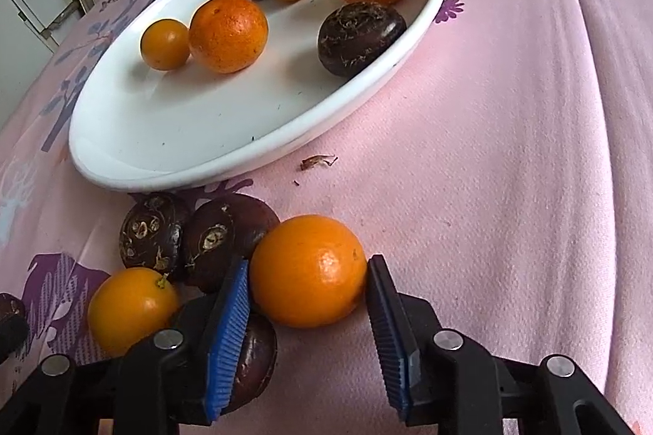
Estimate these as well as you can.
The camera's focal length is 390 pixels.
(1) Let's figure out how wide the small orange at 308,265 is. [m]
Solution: ~0.035 metres
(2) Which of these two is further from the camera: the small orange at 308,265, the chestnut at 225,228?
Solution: the chestnut
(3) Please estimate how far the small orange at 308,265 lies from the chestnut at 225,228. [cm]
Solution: ~4.6 centimetres
